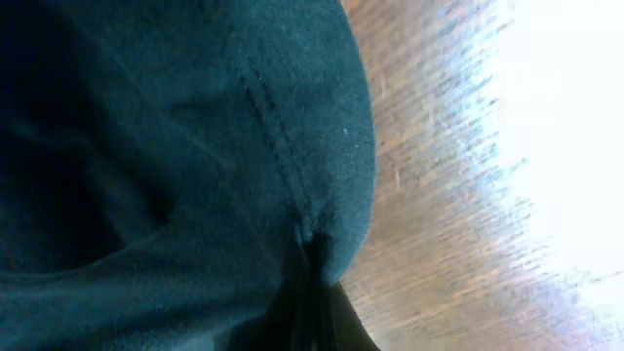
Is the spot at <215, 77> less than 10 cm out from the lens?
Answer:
yep
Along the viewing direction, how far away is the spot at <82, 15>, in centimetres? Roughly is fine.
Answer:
6 cm
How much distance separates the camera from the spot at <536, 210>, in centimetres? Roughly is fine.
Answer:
8 cm
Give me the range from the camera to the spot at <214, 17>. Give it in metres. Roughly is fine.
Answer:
0.06 m
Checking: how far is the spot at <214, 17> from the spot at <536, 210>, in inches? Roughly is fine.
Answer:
4 in
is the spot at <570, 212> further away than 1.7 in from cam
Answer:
yep
